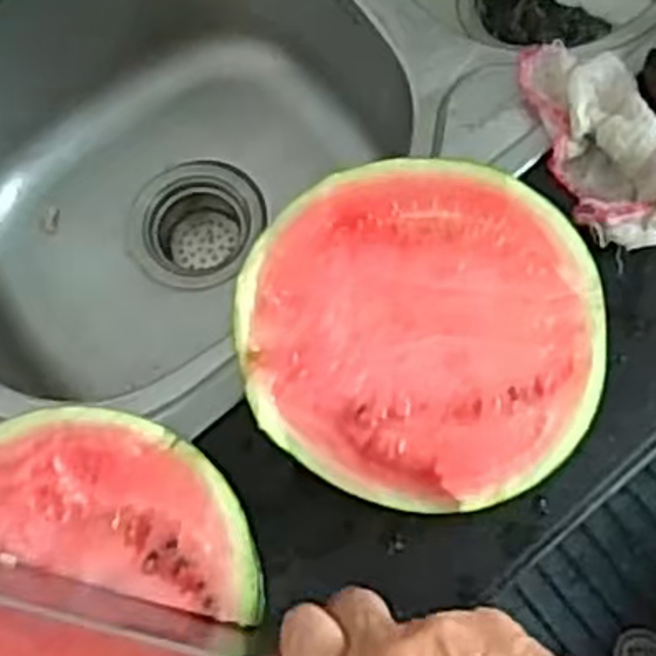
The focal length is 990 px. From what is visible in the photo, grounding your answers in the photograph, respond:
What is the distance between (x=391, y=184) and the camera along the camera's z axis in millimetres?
521

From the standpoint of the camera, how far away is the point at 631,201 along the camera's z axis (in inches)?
22.29

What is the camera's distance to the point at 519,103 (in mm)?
594

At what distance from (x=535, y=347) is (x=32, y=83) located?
483 mm

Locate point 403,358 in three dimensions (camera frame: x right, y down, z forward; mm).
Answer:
(37, 13, 489)

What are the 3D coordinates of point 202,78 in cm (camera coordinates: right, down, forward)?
(-10.5, -20.9, 80.6)

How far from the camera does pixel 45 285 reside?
0.814 m

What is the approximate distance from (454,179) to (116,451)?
21.7cm

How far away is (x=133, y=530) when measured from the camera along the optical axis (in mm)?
457

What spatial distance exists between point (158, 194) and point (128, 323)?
10.8cm

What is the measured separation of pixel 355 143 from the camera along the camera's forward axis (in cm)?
80.8

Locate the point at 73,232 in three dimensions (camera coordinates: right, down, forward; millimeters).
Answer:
(-209, -80, 815)

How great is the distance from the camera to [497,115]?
596 millimetres

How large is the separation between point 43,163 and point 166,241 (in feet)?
0.404

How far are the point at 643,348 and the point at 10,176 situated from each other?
1.651ft

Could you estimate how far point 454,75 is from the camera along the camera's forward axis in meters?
0.624

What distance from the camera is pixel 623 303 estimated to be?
22.19 inches
